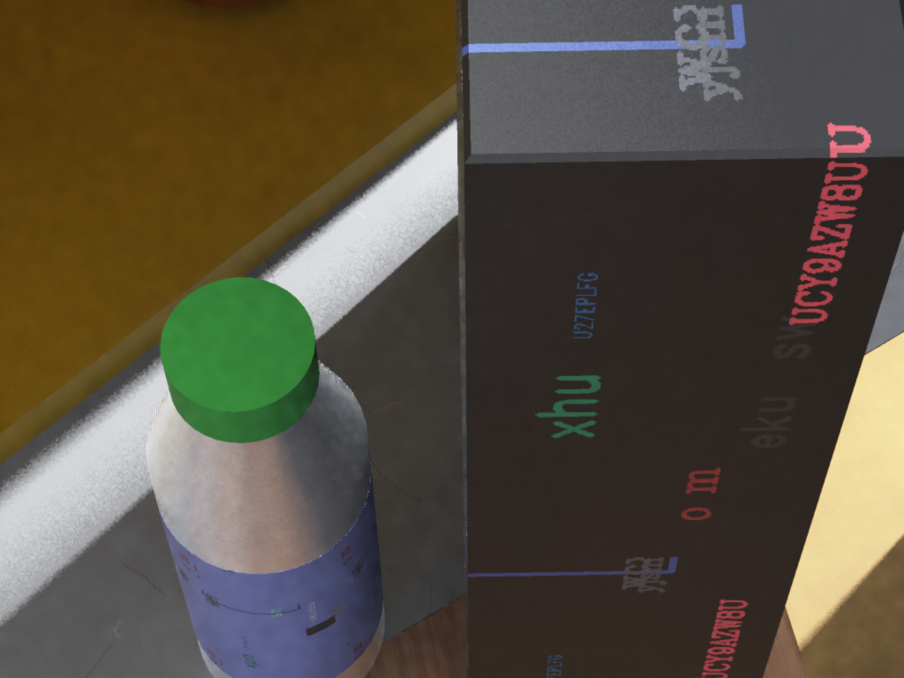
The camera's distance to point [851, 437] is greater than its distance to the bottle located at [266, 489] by 1183 mm.
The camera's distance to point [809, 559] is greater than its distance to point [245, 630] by 1083 mm.
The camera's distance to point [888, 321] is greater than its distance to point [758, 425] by 274 mm.
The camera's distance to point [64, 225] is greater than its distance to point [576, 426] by 277 mm.
